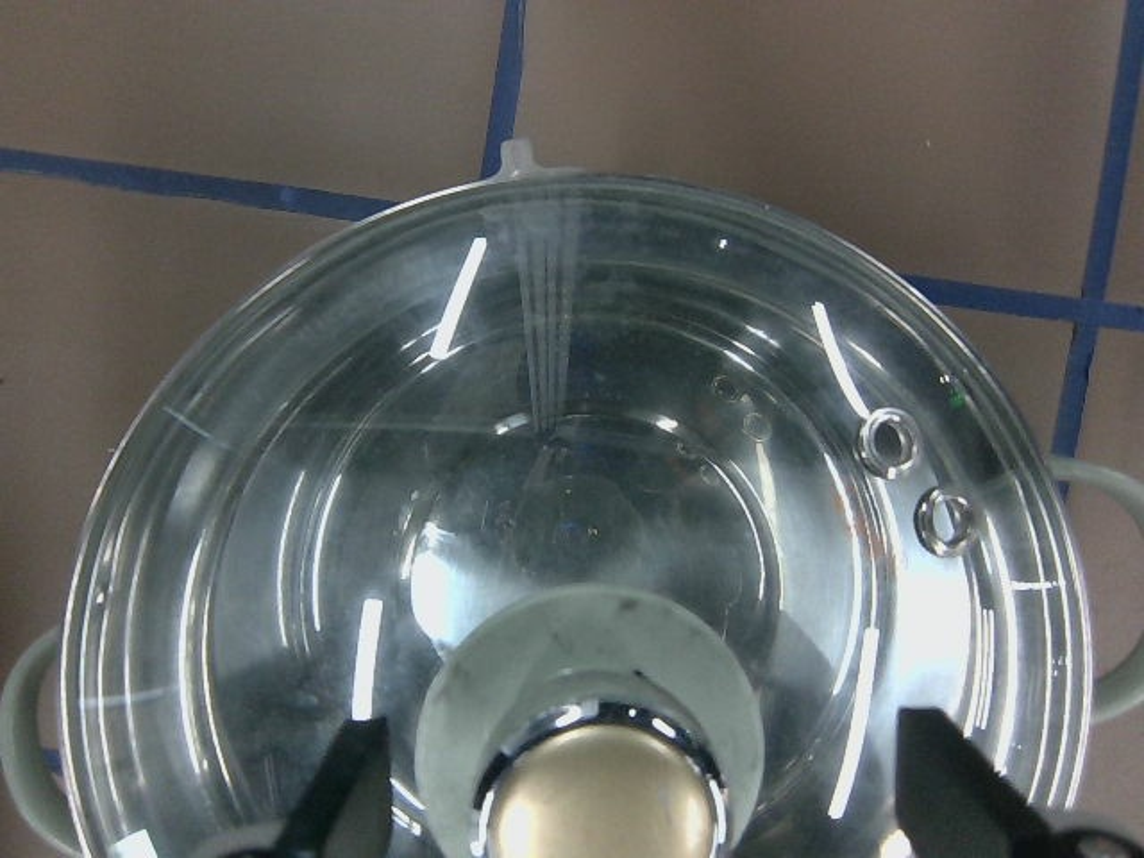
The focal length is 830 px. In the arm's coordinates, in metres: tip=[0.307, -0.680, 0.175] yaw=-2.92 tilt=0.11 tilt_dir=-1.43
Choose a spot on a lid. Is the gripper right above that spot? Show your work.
Lid: at (558, 302)
Going straight down, the gripper lands at: (636, 728)
Offset right in the image ≈ -0.014 m
Offset up in the image ≈ 0.089 m
Image right, in the arm's axes = (cos(yaw), sin(yaw)) = (cos(-2.92), sin(-2.92)) = (-0.976, -0.220)
Image up, in the arm's axes = (-sin(yaw), cos(yaw)) = (0.220, -0.976)
Move = offset right * image right + offset up * image up = -0.014 * (-0.976, -0.220) + 0.089 * (0.220, -0.976) = (0.033, -0.084) m
Goal = tip + move = (0.307, -0.680) + (0.033, -0.084) = (0.340, -0.764) m
Distance to move = sqrt(0.033^2 + (-0.084)^2) = 0.090 m
Lined up (within 0.02 m)? 0.090 >= 0.02, so no
